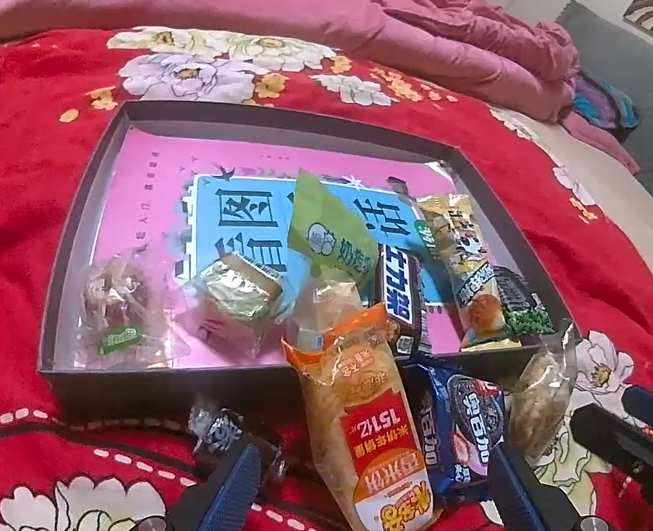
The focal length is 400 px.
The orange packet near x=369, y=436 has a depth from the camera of 12.9 centimetres.
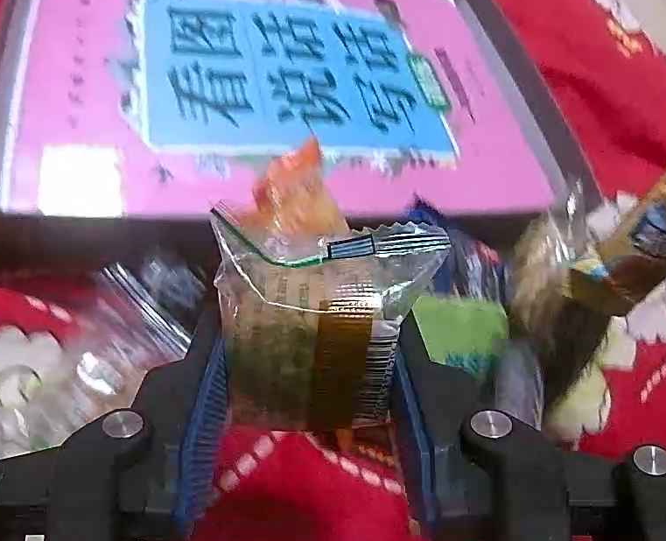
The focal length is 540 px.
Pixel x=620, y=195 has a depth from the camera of 32.1 centimetres.
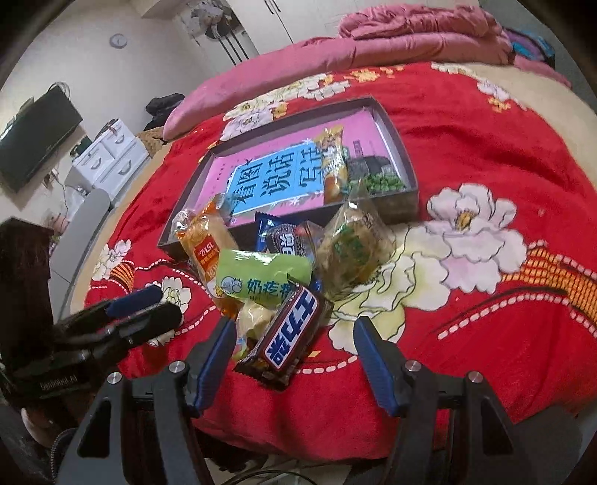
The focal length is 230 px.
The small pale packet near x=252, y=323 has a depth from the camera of 15.8 centimetres.
